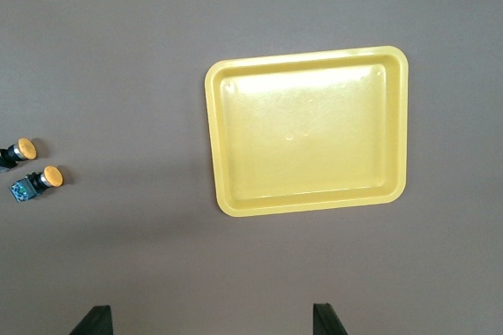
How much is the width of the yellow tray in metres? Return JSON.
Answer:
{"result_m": 0.336}
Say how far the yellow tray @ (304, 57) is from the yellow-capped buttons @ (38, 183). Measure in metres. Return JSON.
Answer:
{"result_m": 0.497}
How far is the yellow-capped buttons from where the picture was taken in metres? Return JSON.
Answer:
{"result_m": 0.584}
